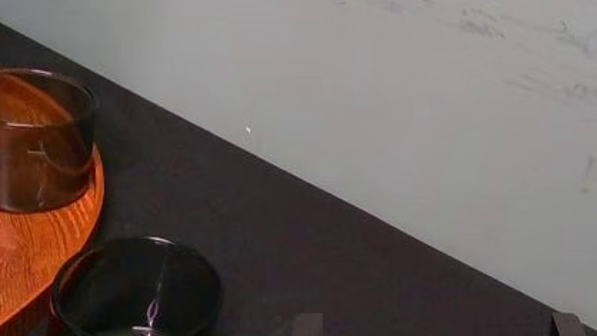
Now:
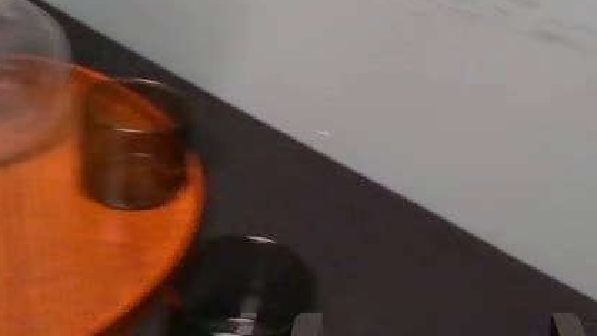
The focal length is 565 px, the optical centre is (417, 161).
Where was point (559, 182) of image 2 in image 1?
[487, 176]
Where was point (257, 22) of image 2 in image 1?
[172, 11]
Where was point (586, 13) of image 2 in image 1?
[510, 4]
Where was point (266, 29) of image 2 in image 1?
[181, 19]
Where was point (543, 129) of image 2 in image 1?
[470, 122]
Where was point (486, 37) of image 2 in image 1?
[411, 29]
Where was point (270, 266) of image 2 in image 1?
[173, 269]
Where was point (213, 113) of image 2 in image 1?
[124, 109]
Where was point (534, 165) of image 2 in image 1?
[462, 159]
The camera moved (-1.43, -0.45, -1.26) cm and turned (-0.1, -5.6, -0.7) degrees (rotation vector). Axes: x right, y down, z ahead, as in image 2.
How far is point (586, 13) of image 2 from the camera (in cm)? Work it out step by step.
In image 1: (510, 4)
Lens distortion: small
With the camera's turn undone = (510, 4) rotated by (0.1, 5.6, 0.7) degrees = (570, 1)
Disparity in x = 570 - 586 = -16 px
Pixels from centre = 570 - 417 = 153 px
Depth = (focal length · move right - pixels from centre · move ahead) / disparity = (565 · (-1.43) - 153 · (-1.26)) / (-16) = (-807.95 - (-192.78)) / (-16) = -615.17 / (-16) = 38.4 cm
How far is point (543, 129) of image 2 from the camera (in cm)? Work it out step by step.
In image 1: (470, 122)
Lens distortion: small
With the camera's turn undone = (470, 122) rotated by (0.1, 5.6, 0.7) degrees = (527, 121)
Disparity in x = 527 - 543 = -16 px
Pixels from centre = 527 - 417 = 110 px
Depth = (focal length · move right - pixels from centre · move ahead) / disparity = (565 · (-1.43) - 110 · (-1.26)) / (-16) = (-807.95 - (-138.6)) / (-16) = -669.35 / (-16) = 41.8 cm
